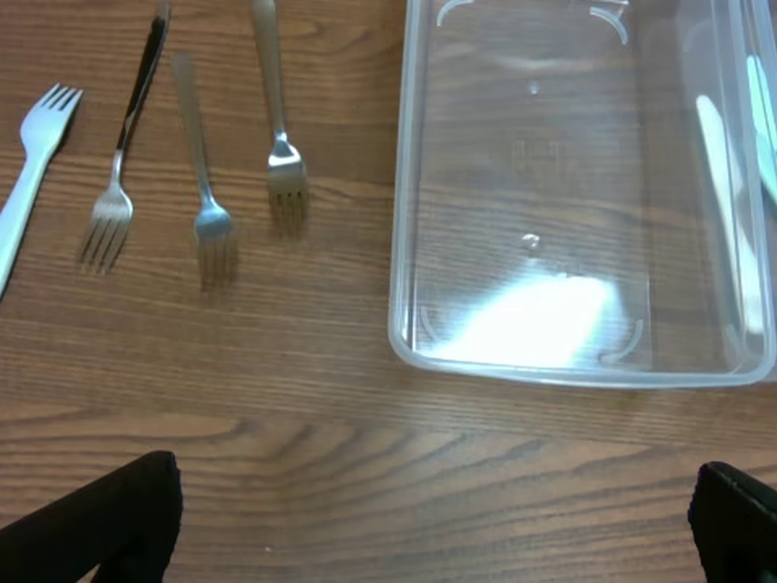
[INFO] lateral correction for the metal handle located at x=269, y=49: left
[INFO] side offset from the jaws to the metal fork located at x=216, y=242 (millimeters; use signs: + is right): -142
[INFO] Aim at the metal handle located at x=269, y=49 image vertical direction: up
[INFO] TCP to the metal handle located at x=269, y=49 along tool axis (millimeters): 340
[INFO] the metal fork located at x=216, y=242 along-axis offset from the jaw tips (millimeters): 244
